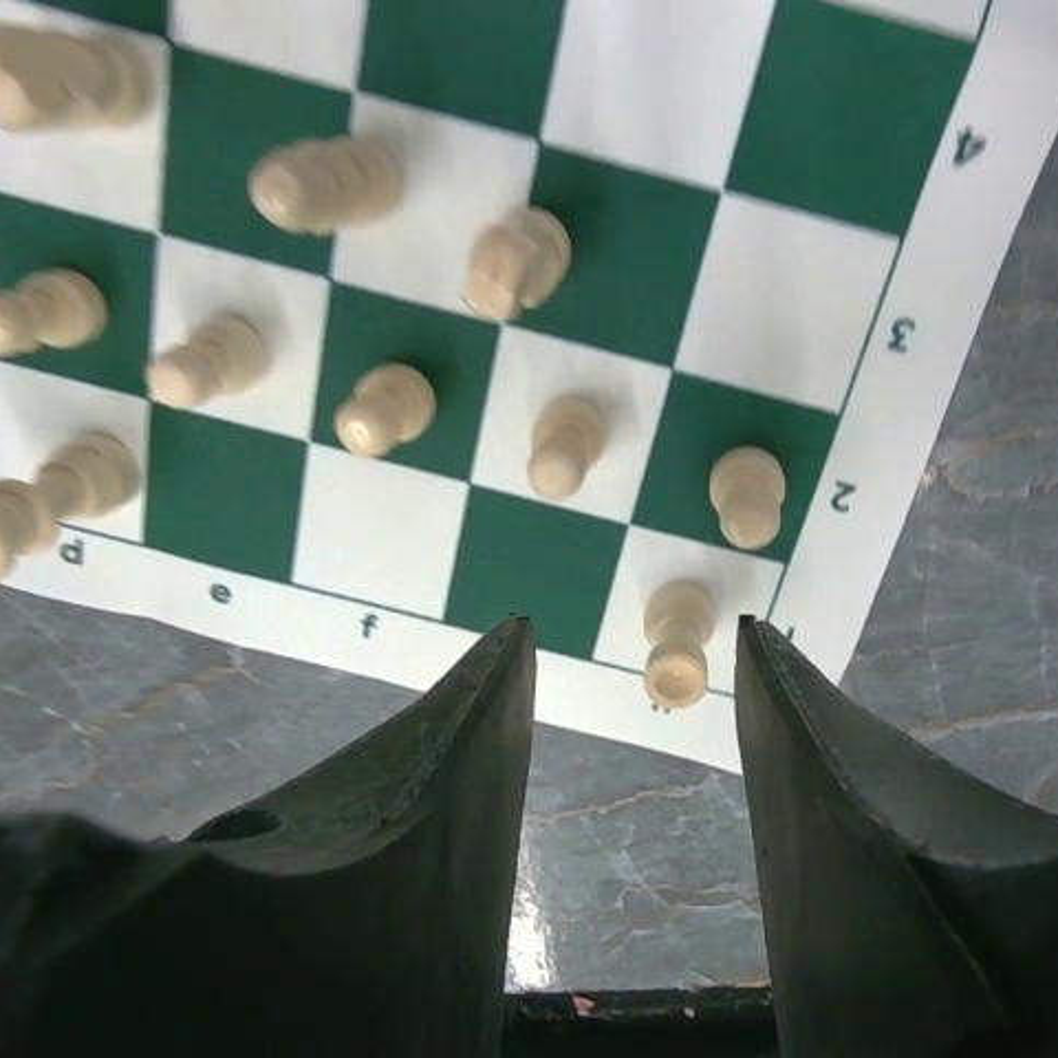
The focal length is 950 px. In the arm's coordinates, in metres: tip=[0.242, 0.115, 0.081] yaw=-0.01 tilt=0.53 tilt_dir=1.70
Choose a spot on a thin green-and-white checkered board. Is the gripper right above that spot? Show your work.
Thin green-and-white checkered board: at (776, 153)
Where the gripper would land: (659, 500)
Gap right in the image ≈ 0.023 m
Gap up in the image ≈ 0.073 m
Image right, in the arm's axes = (cos(yaw), sin(yaw)) = (cos(-0.01), sin(-0.01)) = (1.000, -0.010)
Image up, in the arm's axes = (-sin(yaw), cos(yaw)) = (0.010, 1.000)
Move = gap right * image right + gap up * image up = 0.023 * (1.000, -0.010) + 0.073 * (0.010, 1.000) = (0.024, 0.073) m
Target = tip + move = (0.242, 0.115) + (0.024, 0.073) = (0.266, 0.188) m
Length of the move = sqrt(0.024^2 + 0.073^2) = 0.077 m
Lined up (within 0.02 m)? 0.077 >= 0.02, so no
